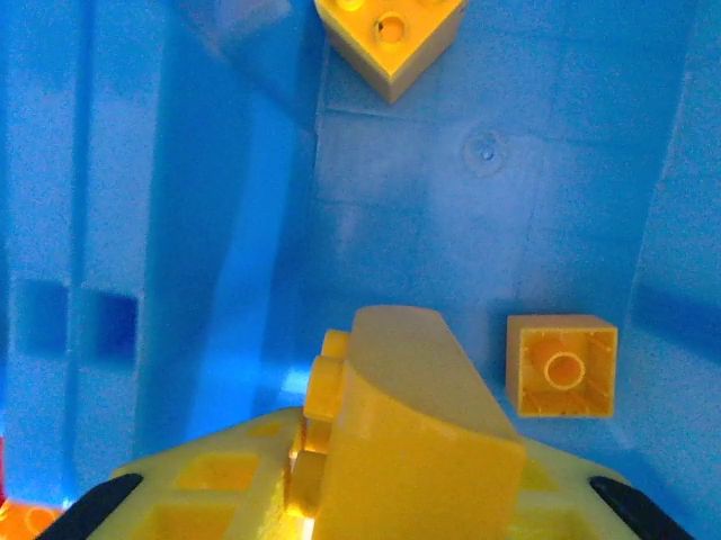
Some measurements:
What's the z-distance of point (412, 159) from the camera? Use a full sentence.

The z-distance from the camera to point (412, 159) is 16.3 cm.

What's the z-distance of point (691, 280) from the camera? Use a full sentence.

The z-distance from the camera to point (691, 280) is 13.8 cm.

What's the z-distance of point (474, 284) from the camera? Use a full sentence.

The z-distance from the camera to point (474, 284) is 16.9 cm.

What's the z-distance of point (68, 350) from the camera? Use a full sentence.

The z-distance from the camera to point (68, 350) is 6.7 cm.

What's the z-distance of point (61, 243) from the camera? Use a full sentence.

The z-distance from the camera to point (61, 243) is 6.4 cm.

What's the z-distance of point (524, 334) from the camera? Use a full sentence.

The z-distance from the camera to point (524, 334) is 15.9 cm.

